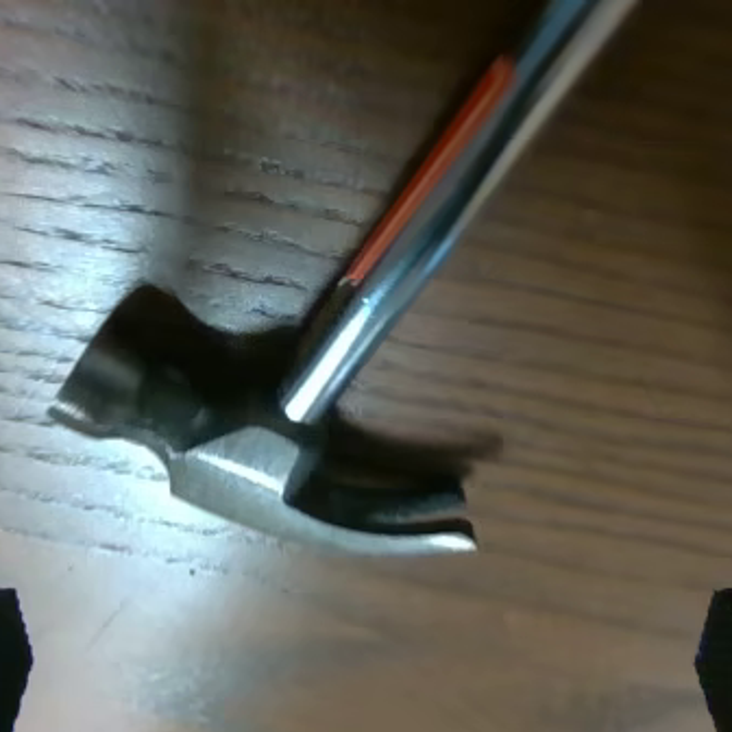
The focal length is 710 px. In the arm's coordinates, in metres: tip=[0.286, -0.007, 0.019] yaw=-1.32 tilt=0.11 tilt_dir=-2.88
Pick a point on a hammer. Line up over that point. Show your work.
Hammer: at (236, 438)
Going straight down, the gripper lands at: (357, 523)
Offset right in the picture ~ -0.018 m
Offset up in the picture ~ 0.018 m
Picture right, in the arm's axes = (cos(yaw), sin(yaw)) = (cos(-1.32), sin(-1.32)) = (0.248, -0.969)
Picture up, in the arm's axes = (-sin(yaw), cos(yaw)) = (0.969, 0.248)
Move = offset right * picture right + offset up * picture up = -0.018 * (0.248, -0.969) + 0.018 * (0.969, 0.248) = (0.013, 0.022) m
Goal = tip + move = (0.286, -0.007) + (0.013, 0.022) = (0.299, 0.015) m
Length of the move = sqrt(0.013**2 + 0.022**2) = 0.026 m
Lined up before the move (within 0.02 m)? 0.026 >= 0.02, so no
